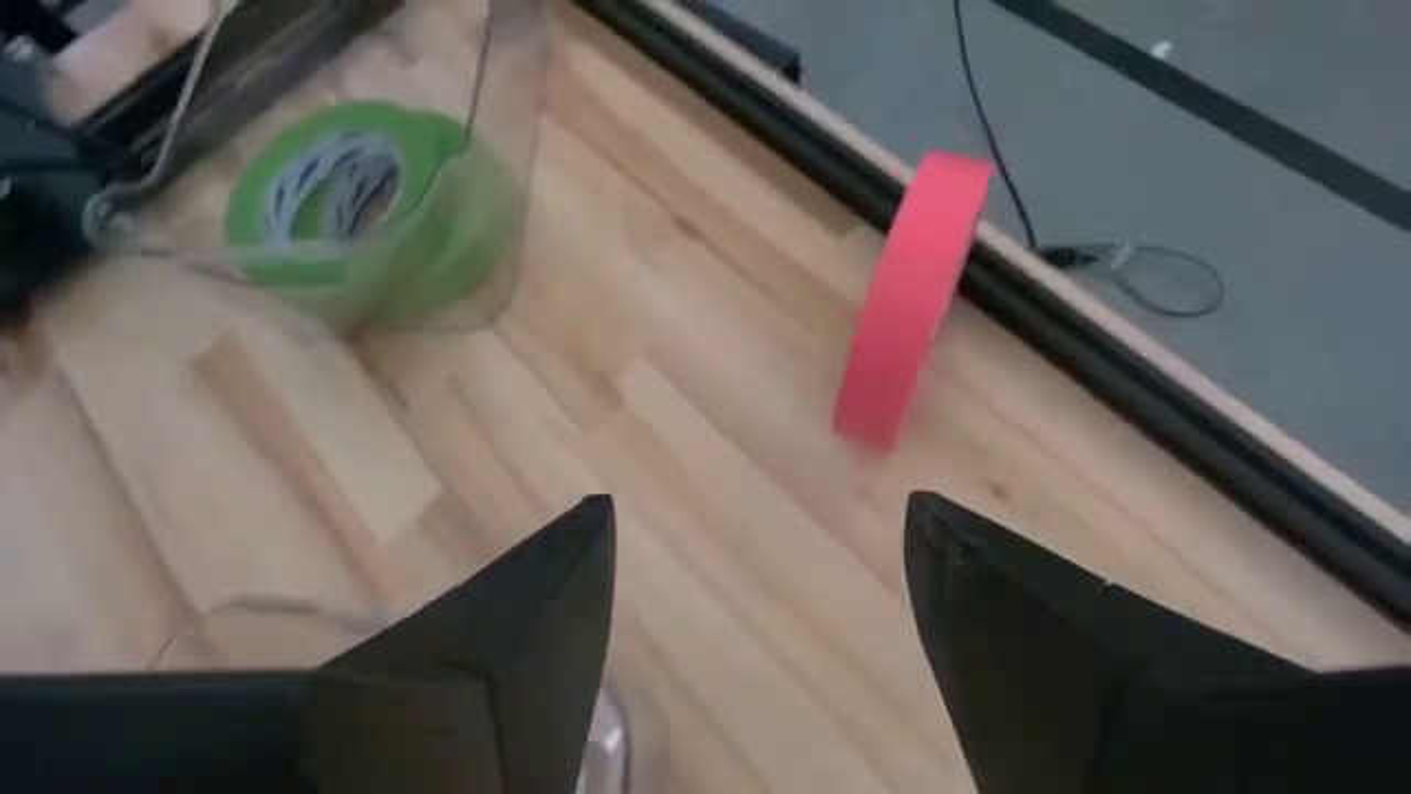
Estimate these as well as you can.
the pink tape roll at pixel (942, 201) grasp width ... 0.025 meters
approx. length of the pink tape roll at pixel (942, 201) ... 0.108 meters
